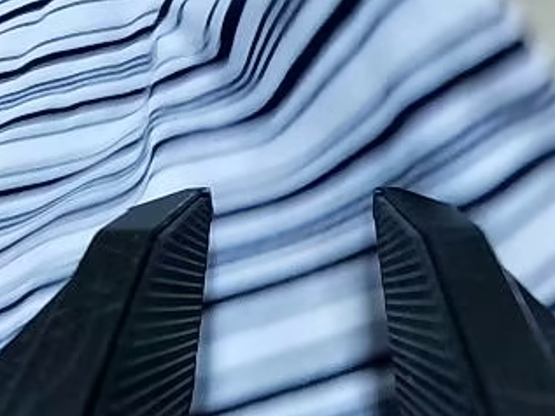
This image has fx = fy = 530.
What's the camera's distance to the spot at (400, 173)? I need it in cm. 11.2 cm
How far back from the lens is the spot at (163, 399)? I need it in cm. 7.4 cm
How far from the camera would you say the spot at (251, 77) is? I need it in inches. 5.3 in
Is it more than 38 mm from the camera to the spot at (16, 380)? yes
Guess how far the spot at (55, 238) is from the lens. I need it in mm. 139 mm
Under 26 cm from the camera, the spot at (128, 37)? yes
